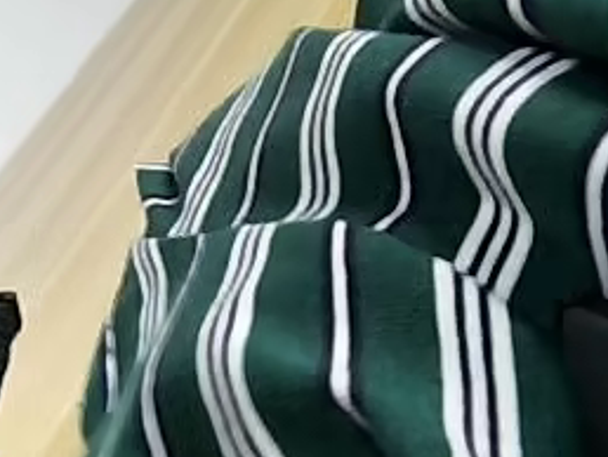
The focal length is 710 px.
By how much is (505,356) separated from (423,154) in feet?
0.098

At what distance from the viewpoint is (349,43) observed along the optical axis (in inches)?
4.78

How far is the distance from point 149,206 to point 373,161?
91 mm

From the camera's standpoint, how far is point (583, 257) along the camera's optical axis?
3.51 inches

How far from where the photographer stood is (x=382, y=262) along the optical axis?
9.1cm

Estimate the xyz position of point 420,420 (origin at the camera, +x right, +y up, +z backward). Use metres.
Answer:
(0.013, -0.022, -0.081)

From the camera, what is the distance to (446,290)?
0.090 meters

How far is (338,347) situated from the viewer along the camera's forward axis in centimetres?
8.5

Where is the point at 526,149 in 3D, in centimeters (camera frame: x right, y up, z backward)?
(2.8, 1.0, -9.1)

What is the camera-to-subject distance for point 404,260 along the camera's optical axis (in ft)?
0.298

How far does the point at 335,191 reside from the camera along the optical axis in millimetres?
118

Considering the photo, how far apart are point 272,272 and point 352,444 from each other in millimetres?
24

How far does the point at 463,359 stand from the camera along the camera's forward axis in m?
0.086

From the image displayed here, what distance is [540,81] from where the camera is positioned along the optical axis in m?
0.092

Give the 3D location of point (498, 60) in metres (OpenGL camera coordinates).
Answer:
(0.025, 0.022, -0.095)

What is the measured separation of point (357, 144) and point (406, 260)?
0.090ft
